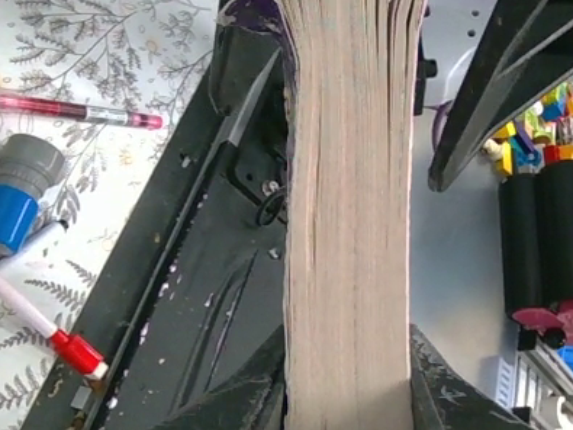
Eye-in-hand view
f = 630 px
I want to know how far the page block at [350, 221] is from the camera. Use a full sentence. Answer: As far as I can tell, the page block at [350, 221] is 121 mm from the camera.
If I'm looking through this camera, how far away is pixel [505, 96]? Use a full sentence. Answer: Pixel [505, 96] sits 201 mm from the camera.
Please report the distance between the lens and pixel [475, 204]. Use a full sentence. Answer: Measured from the camera, pixel [475, 204] is 805 mm away.
Work out which of pixel [41, 207] and pixel [238, 215] is closer to the camera. Use a full sentence. Answer: When pixel [41, 207] and pixel [238, 215] are compared by distance to the camera, the closer is pixel [41, 207].
For this image, determine the depth of pixel [485, 301]. Use a full sentence. Answer: Pixel [485, 301] lies at roughly 765 mm from the camera.
Estimate how far from the lens pixel [154, 111] is. Use a full sentence. Answer: Seen from the camera, pixel [154, 111] lies at a depth of 473 mm.
